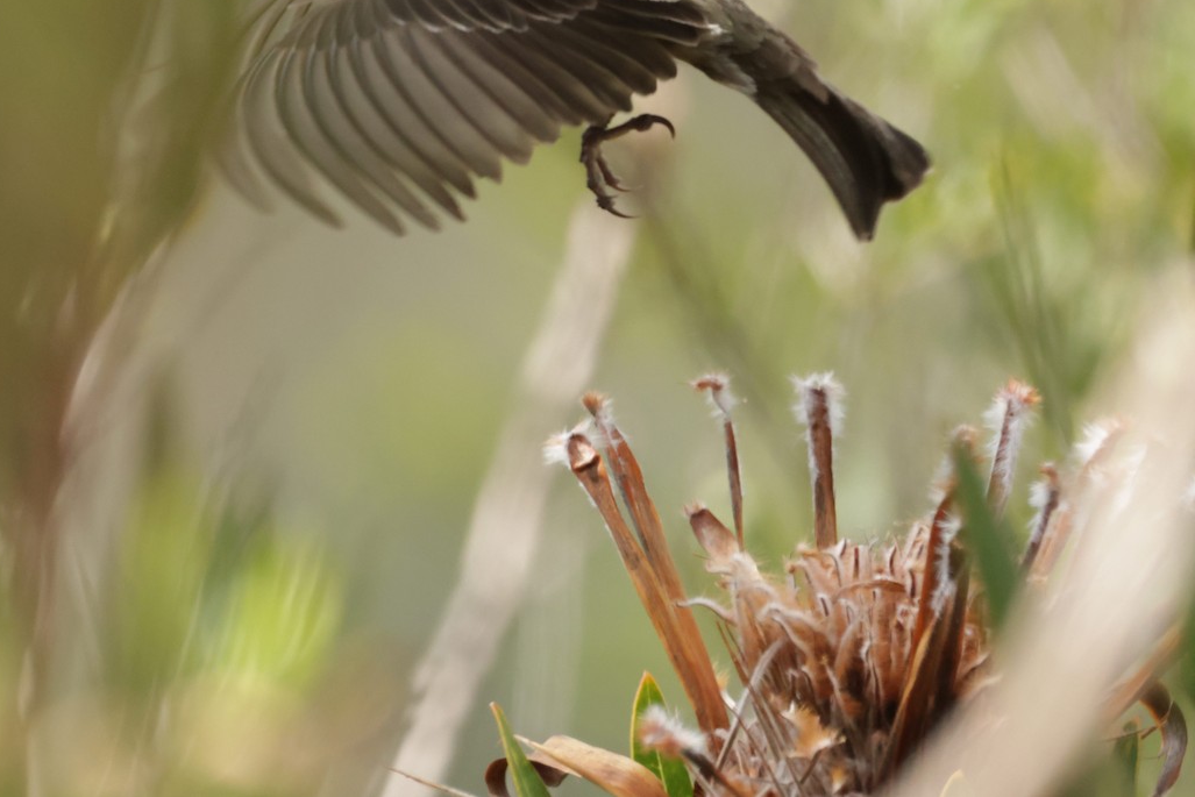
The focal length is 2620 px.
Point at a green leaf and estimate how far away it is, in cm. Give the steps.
Location: (986, 538)
Edges: (958, 443), (1004, 621)
Size in the image = sqrt((1004 - 958)^2 + (621 - 443)^2) = 184 px
Actual size: about 3.2 cm
Depth = focal length * actual size / size in the image = 2620 * 3.2 / 184 = 45.6 cm
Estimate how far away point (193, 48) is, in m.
0.434
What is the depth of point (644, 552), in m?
0.563
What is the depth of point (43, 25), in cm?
42.0
